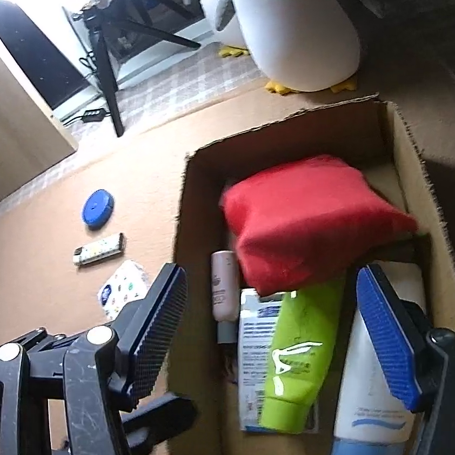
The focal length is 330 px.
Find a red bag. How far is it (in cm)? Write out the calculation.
Location: (300, 219)
Edge pixels: (236, 243), (380, 197)
Span in the image = sqrt((380 - 236)^2 + (243 - 197)^2) = 151 px
Actual span ≈ 9.1 cm
Depth = focal length * actual span / span in the image = 330 * 9.1 / 151 = 19.9 cm
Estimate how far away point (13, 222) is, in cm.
48.5
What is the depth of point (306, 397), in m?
0.169
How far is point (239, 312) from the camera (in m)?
0.236
